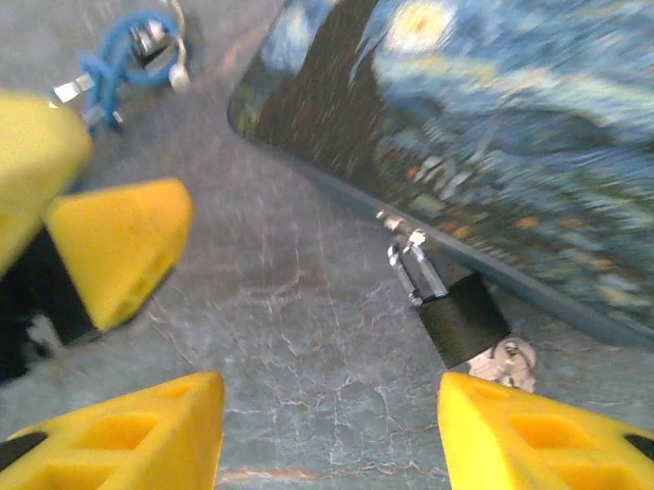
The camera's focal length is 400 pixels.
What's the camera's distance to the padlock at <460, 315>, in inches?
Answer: 6.3 inches from the camera.
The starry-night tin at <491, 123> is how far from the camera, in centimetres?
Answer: Estimated at 11.5 centimetres.
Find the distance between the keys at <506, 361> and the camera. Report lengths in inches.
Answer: It's about 6.4 inches away.
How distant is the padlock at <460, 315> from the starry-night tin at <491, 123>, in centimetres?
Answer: roughly 7.9 centimetres
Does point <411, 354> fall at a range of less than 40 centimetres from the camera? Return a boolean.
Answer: True
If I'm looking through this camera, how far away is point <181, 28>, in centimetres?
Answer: About 28.8 centimetres from the camera.
